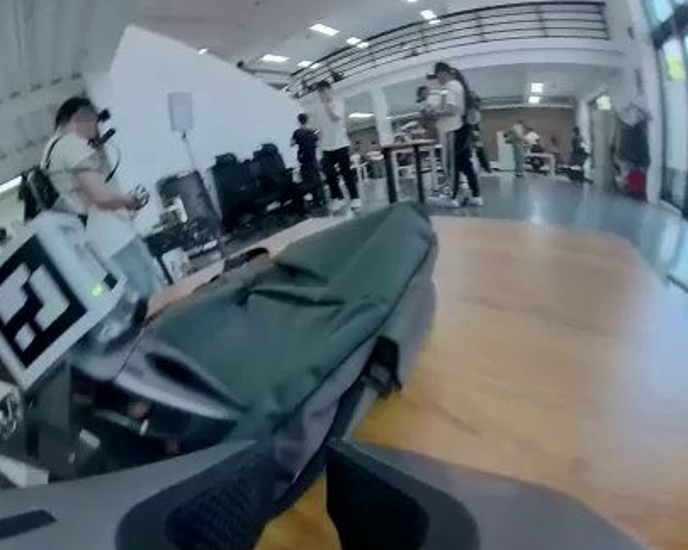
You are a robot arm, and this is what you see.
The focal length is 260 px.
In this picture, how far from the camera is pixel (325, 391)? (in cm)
15.6 centimeters

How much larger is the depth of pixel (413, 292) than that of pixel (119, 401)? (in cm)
10.8 centimeters

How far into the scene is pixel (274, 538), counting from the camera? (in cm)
11.1 centimeters

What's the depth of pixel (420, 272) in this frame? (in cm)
22.4 centimeters

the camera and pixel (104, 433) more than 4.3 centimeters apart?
Yes

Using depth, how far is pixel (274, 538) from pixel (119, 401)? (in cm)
13.7 centimeters

